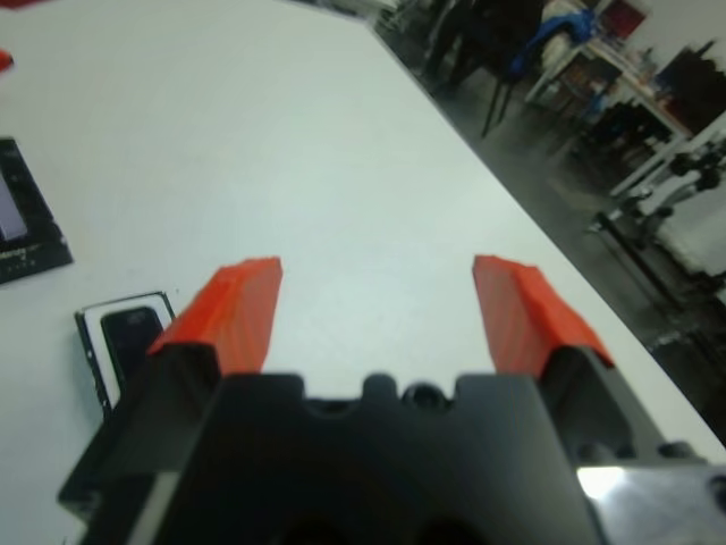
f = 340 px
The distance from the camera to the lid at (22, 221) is 8 inches.
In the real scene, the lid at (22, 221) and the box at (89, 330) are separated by 4 inches, point to point.
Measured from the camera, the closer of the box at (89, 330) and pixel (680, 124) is the box at (89, 330).
